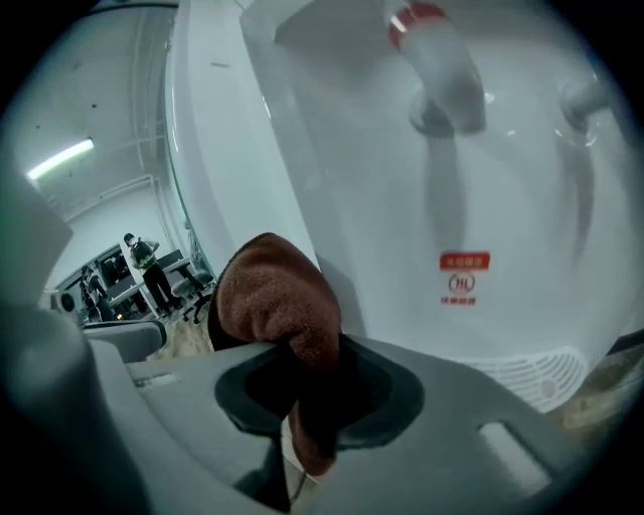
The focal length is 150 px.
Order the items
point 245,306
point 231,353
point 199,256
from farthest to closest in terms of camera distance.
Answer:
point 199,256 → point 245,306 → point 231,353

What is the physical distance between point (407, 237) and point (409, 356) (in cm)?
7.1

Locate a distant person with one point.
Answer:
[139,261]

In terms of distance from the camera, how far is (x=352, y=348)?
3.07 inches

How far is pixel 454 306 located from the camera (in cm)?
8.7

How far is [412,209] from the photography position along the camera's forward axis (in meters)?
0.084

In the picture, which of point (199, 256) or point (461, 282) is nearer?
point (461, 282)

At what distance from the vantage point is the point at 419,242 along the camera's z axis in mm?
87

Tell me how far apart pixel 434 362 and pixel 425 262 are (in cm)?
6.0

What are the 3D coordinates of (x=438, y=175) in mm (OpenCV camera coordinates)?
(63, -45, 65)

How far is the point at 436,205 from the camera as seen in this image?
73mm

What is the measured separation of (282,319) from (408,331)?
11.2cm

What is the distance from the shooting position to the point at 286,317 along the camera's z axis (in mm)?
81

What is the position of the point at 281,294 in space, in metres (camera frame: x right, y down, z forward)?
(-0.025, 0.021, 0.088)

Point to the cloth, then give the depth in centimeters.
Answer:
(277, 303), 8.5 centimeters

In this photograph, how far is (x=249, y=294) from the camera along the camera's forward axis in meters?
0.089

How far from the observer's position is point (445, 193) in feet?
0.220

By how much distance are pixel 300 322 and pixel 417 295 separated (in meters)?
0.086

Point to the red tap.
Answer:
(433, 61)

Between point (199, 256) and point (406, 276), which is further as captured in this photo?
point (199, 256)
